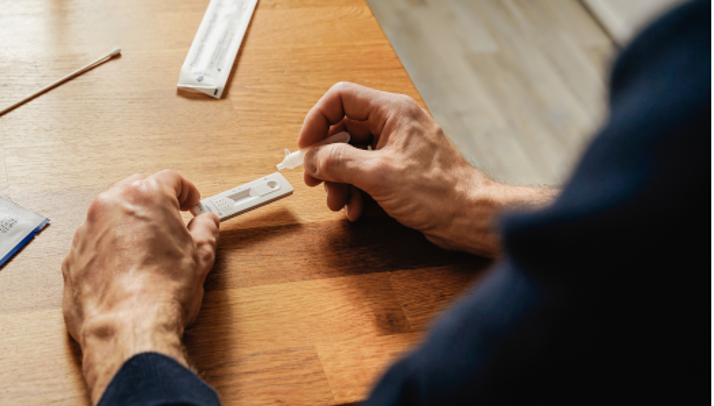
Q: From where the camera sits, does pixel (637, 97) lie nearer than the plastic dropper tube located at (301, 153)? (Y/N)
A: Y
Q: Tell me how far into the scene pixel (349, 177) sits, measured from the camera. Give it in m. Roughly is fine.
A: 0.41 m
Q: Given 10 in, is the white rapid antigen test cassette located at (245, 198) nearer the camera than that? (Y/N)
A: N
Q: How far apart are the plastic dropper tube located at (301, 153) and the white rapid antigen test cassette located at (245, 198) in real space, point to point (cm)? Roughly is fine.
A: 4 cm
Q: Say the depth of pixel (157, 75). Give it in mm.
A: 470 mm
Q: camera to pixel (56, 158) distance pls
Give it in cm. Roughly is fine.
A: 41 cm
